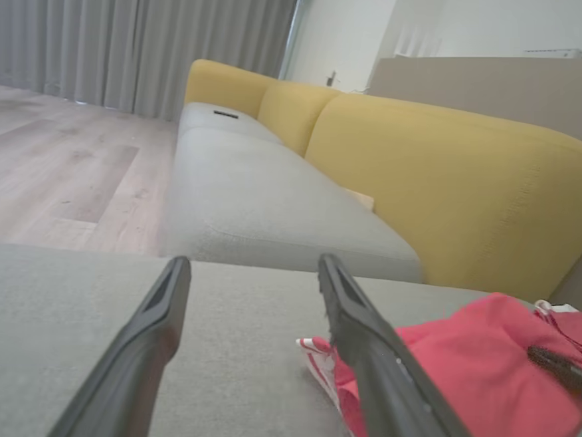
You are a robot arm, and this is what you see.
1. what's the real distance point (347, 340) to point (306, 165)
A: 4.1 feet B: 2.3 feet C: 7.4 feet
A
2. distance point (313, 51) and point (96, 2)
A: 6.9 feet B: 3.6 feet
A
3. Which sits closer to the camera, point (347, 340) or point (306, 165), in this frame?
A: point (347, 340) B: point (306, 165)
A
